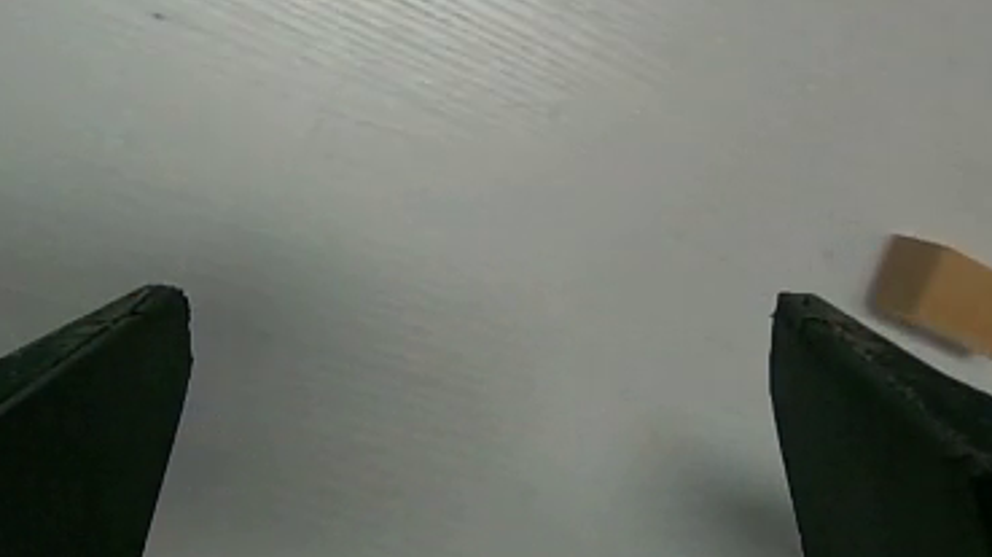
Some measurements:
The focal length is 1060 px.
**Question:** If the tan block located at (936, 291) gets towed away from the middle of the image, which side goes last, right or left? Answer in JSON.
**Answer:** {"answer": "left"}

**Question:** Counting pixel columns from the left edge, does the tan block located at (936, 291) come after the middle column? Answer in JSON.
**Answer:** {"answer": "yes"}

